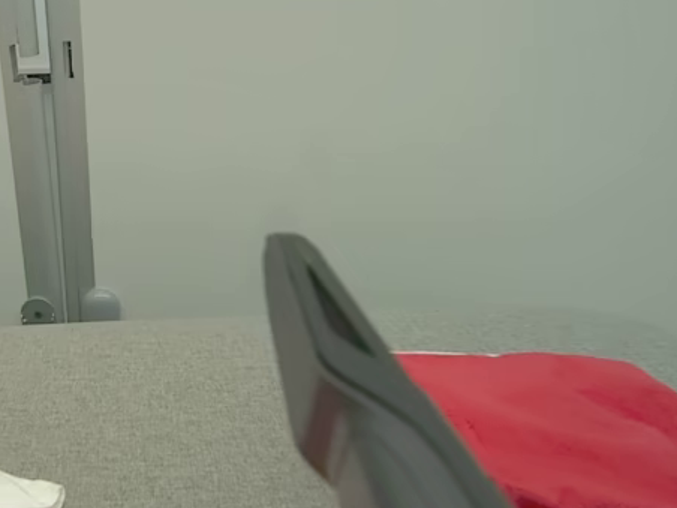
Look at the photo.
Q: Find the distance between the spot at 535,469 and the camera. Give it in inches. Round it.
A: About 12 inches.
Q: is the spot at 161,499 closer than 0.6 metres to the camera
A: yes
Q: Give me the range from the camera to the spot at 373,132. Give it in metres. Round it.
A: 0.75 metres, roughly.
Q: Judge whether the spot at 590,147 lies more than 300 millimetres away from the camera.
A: yes
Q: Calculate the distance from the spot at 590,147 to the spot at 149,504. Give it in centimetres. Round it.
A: About 62 centimetres apart.
